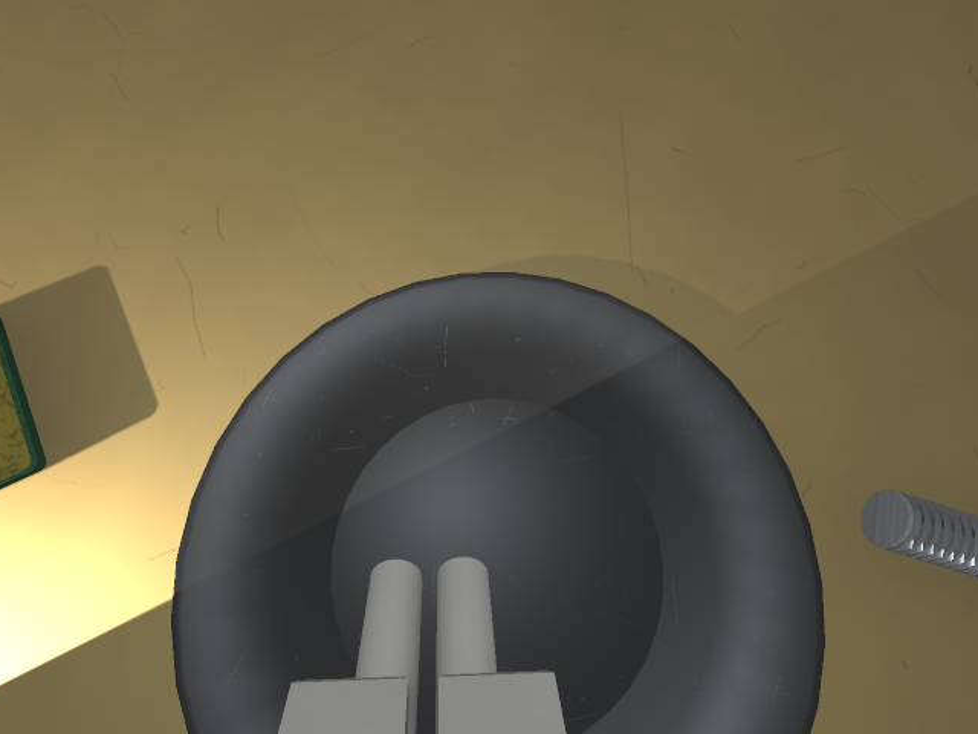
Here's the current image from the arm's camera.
Relative to the gripper, the plate at column 521, row 476 is on the right.
In the pointing direction, the distance still to close between the jaws and the spot at pixel column 877, row 338 is 9 cm.
The off-center distance of the spot at pixel column 260, row 276 from the gripper centerline is 7 cm left.
To aim the arm at the spot at pixel column 877, row 338, jog it 18 cm right and 3 cm up.
In the wrist camera image, the vertical offset of the spot at pixel column 260, row 276 from the gripper's pointing line is 5 cm up.
In the pointing direction, the distance still to close between the jaws and the spot at pixel column 260, row 276 is 10 cm.
The fingertips would draw even with the plate at column 521, row 476 after a forward move of 5 cm.
